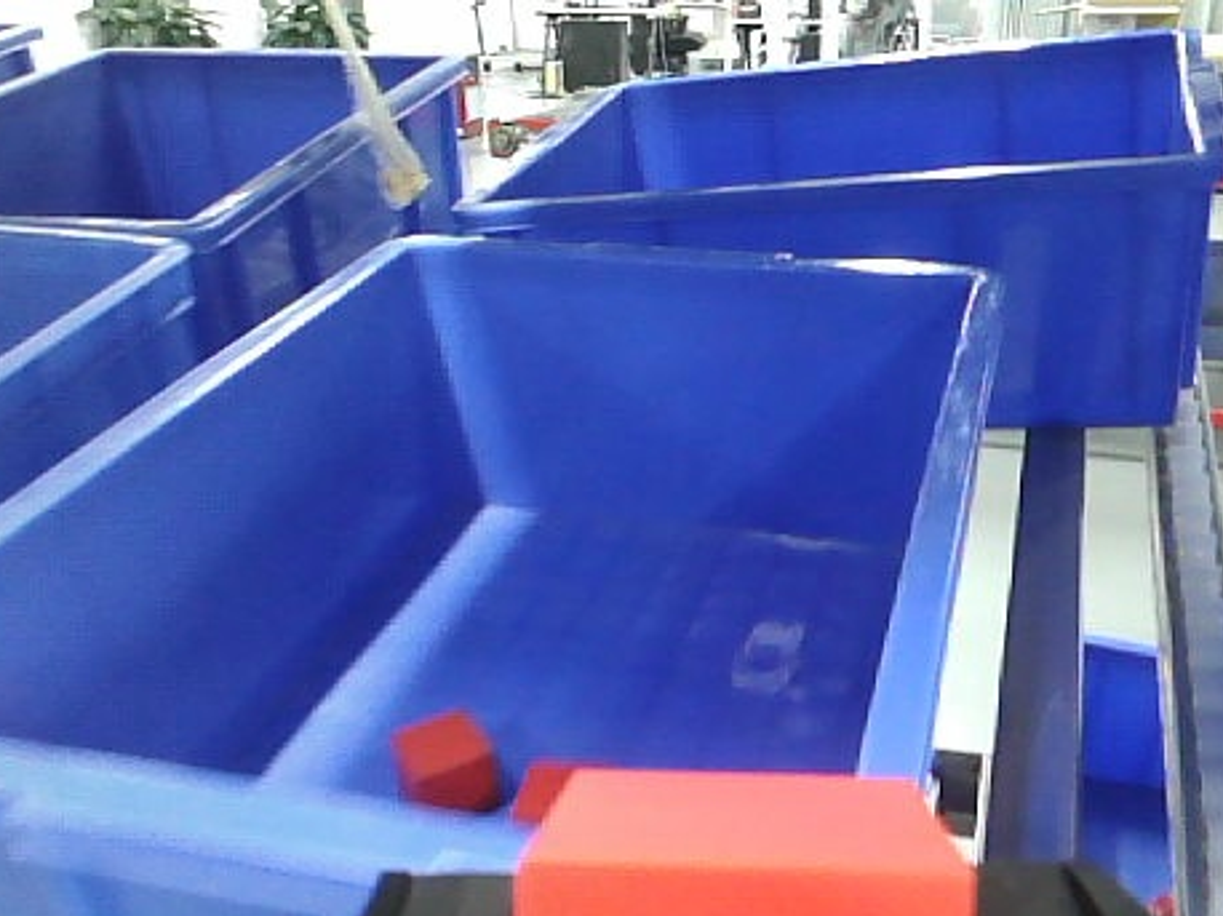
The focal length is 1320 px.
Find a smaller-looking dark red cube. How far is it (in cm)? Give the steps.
Pixel: (449, 767)
Opposite edges: (401, 779), (496, 753)
Size in pixels = √((496 − 401)² + (779 − 753)²) = 98 px
Physical size ≈ 4.2 cm
Depth = focal length × physical size ÷ size in pixels = 1320 × 4.2 ÷ 98 = 56.6 cm
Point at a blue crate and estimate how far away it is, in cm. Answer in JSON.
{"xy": [230, 153], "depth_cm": 115.1}
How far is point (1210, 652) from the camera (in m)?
0.697
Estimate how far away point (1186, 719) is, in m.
0.654
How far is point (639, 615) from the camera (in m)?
0.720
